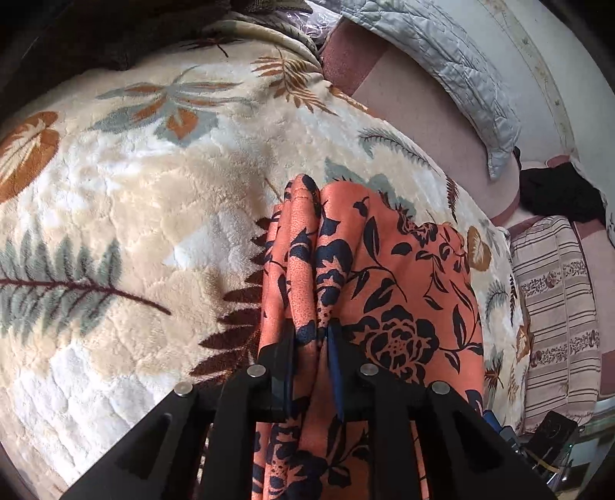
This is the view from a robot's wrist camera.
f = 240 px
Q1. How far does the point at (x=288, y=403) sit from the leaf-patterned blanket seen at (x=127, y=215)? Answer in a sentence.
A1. The distance of the leaf-patterned blanket seen at (x=127, y=215) from the point at (x=288, y=403) is about 135 millimeters.

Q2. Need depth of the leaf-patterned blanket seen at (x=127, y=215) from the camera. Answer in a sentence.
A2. In camera coordinates, the leaf-patterned blanket seen at (x=127, y=215) has a depth of 112 millimeters.

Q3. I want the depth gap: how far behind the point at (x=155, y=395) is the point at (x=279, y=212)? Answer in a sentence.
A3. The range offset of the point at (x=279, y=212) beyond the point at (x=155, y=395) is 75 millimeters.

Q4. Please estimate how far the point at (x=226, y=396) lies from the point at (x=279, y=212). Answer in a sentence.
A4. Between the point at (x=226, y=396) and the point at (x=279, y=212), the distance is 132 millimeters.

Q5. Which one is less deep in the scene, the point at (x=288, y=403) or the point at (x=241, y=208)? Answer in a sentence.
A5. Comparing the point at (x=288, y=403) and the point at (x=241, y=208), the smaller distance from the camera belongs to the point at (x=288, y=403).

